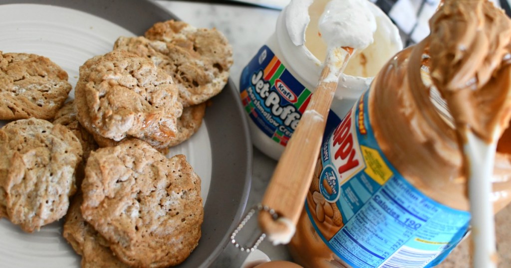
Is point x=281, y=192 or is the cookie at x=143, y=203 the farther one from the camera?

the cookie at x=143, y=203

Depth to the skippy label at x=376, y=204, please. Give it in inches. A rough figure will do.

approx. 12 in

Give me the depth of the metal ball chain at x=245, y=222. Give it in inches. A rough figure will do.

approx. 13 in

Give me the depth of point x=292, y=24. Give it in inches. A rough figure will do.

approx. 14 in

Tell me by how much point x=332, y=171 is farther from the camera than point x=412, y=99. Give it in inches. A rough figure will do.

approx. 2 in

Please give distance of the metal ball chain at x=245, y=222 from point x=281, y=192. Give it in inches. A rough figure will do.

approx. 3 in

